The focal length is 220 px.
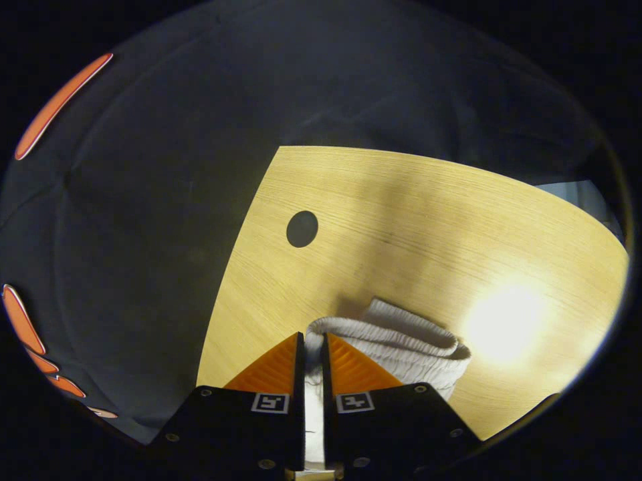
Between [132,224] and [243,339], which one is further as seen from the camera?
[243,339]

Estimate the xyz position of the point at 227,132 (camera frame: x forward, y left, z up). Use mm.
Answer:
(253, 133, 182)

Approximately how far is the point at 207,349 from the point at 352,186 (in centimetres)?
45.4

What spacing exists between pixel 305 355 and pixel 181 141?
11.34 inches

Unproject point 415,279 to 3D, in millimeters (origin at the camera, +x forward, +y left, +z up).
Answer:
(196, -96, -44)

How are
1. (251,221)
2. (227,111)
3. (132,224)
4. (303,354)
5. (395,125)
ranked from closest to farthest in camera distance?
1. (303,354)
2. (132,224)
3. (227,111)
4. (251,221)
5. (395,125)

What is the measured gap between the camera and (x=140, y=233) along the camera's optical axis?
195 mm

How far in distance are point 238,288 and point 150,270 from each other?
0.509ft

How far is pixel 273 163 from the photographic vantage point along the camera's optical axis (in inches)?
14.45

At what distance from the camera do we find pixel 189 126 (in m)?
0.195

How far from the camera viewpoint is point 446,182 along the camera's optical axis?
199 mm

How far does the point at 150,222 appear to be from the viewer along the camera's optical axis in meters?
0.204

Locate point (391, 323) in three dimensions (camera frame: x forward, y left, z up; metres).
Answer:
(0.190, -0.072, -0.092)

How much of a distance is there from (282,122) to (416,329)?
0.410m

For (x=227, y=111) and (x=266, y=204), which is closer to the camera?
(x=227, y=111)

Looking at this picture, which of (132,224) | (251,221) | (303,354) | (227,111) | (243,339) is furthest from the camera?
(251,221)

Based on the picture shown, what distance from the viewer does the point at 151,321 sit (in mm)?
234

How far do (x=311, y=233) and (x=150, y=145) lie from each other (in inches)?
9.66

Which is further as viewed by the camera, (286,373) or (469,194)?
(469,194)

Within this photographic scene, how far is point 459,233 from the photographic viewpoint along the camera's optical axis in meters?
0.182

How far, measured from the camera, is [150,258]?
21.7 cm

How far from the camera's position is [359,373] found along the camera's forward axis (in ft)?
0.270

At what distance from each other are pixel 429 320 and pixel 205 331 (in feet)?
1.344
